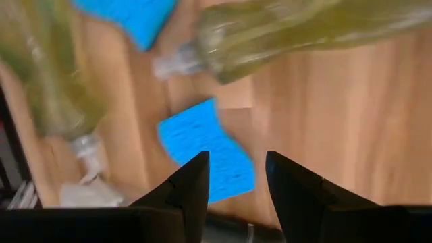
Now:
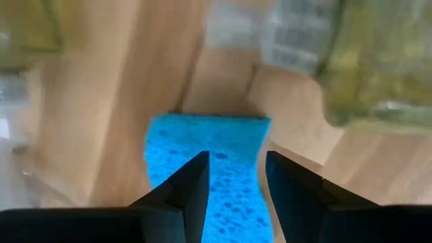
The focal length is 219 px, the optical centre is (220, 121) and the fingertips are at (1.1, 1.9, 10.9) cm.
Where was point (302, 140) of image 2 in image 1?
[235, 99]
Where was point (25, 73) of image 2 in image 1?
[93, 132]
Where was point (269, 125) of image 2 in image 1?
[214, 100]
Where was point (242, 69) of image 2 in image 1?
[188, 81]
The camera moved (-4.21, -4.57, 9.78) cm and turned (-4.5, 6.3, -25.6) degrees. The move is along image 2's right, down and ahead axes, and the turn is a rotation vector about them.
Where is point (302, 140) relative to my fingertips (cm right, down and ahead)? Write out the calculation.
Same point in image 1: (235, 99)
Lens distortion: small
Corrected for the turn = (235, 99) rotated by (4.5, -6.3, 25.6) degrees = (224, 86)
Shift in x = 224 - 302 = -78 px
Pixels from centre = 224 - 220 = 4 px
Depth = (focal length * move right - pixels from centre * move ahead) / shift = (219 * (-4.21) - 4 * 9.78) / (-78) = (-921.99 - 39.12) / (-78) = -961.11 / (-78) = 12.3 cm
Right of the camera = (x - centre x) * depth / focal length = (302 - 220) * 12.3 / 219 = 4.6 cm
Down from the camera = (y - centre y) * depth / focal length = (140 - 121) * 12.3 / 219 = 1.1 cm
Offset = (right, down, depth) - fingertips = (4.6, 1.1, 12.3) - (1.1, 1.9, 10.9) = (3.5, -0.8, 1.4) cm
Would closing now pinch that exact spot? no
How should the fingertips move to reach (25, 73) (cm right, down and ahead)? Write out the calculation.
Same point in image 1: (93, 132)
Lens distortion: small
Corrected for the turn = (93, 132) rotated by (4.5, -6.3, 25.6) degrees = (70, 49)
Shift in x = 70 - 25 = 45 px
Pixels from centre = 70 - 220 = -150 px
Depth = (focal length * move right - pixels from centre * move ahead) / shift = (219 * (-4.21) - (-150) * 9.78) / 45 = (-921.99 - (-1467)) / 45 = 545.01 / 45 = 12.1 cm
Right of the camera = (x - centre x) * depth / focal length = (25 - 220) * 12.1 / 219 = -10.8 cm
Down from the camera = (y - centre y) * depth / focal length = (73 - 121) * 12.1 / 219 = -2.7 cm
Offset = (right, down, depth) - fingertips = (-10.8, -2.7, 12.1) - (1.1, 1.9, 10.9) = (-11.9, -4.6, 1.2) cm
Would closing now pinch that exact spot? no
